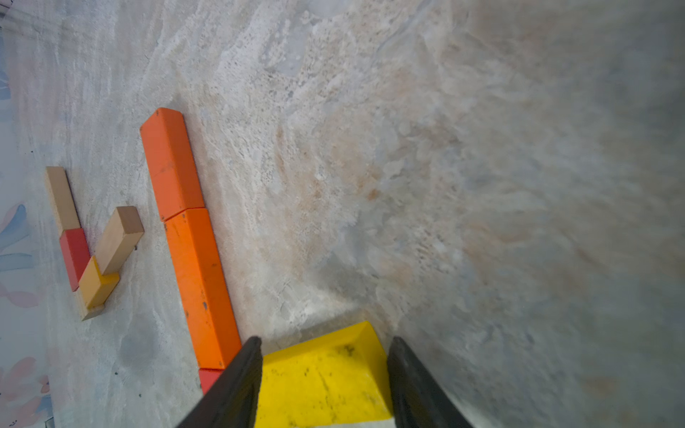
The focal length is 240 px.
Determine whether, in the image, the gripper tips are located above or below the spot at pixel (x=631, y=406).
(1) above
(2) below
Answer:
(1) above
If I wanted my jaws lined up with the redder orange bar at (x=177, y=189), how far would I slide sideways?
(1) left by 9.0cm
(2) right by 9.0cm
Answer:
(1) left by 9.0cm
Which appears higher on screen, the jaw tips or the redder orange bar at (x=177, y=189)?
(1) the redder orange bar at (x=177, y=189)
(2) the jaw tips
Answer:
(1) the redder orange bar at (x=177, y=189)
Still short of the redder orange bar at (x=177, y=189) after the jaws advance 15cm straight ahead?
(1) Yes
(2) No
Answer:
(2) No
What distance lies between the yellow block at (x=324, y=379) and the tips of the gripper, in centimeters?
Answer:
1.6cm
